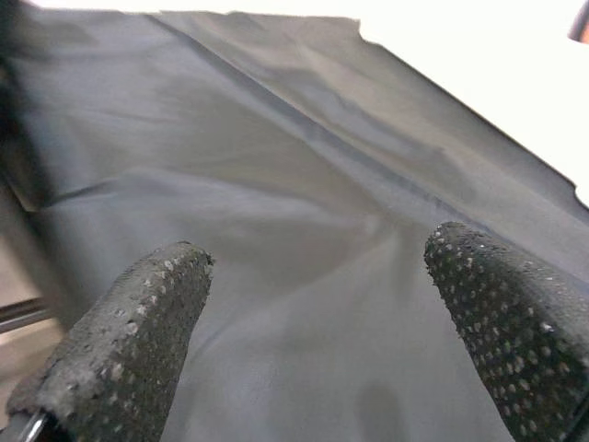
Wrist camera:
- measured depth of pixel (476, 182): 27.9 centimetres
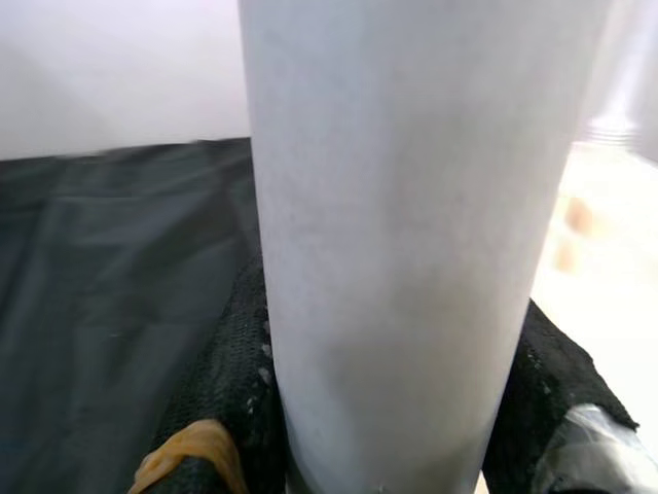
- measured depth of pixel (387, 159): 4.9 centimetres
